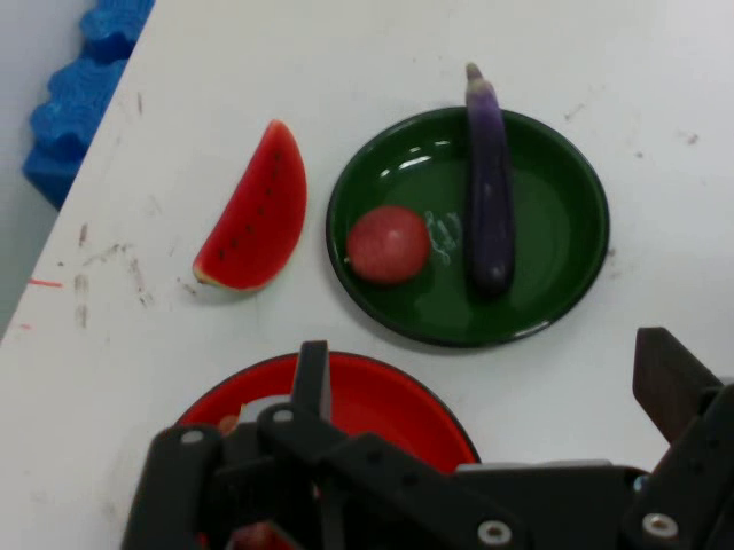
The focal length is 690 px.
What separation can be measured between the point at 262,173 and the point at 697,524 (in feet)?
1.569

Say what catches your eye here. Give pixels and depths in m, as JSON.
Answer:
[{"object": "green plate", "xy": [562, 246], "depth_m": 0.551}]

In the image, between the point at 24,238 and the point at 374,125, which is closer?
the point at 374,125

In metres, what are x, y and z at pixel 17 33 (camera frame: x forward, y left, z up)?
(0.766, 0.383, 0.264)

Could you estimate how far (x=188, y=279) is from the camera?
1.924 feet

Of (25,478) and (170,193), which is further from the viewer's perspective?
(170,193)

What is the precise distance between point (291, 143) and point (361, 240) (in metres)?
0.104

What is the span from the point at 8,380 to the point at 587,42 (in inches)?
23.12

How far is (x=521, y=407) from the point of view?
49.8 centimetres

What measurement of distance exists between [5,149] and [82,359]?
13.16 inches

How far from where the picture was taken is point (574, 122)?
0.613 meters

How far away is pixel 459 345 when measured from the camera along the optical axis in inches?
20.15

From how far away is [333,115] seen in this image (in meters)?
0.652

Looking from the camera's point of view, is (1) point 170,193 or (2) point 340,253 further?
(1) point 170,193

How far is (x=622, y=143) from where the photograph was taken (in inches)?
23.45

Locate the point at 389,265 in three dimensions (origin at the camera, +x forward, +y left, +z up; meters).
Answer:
(0.524, -0.016, 0.007)

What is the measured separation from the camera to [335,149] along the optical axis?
0.632m

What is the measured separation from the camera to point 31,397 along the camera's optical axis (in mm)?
553
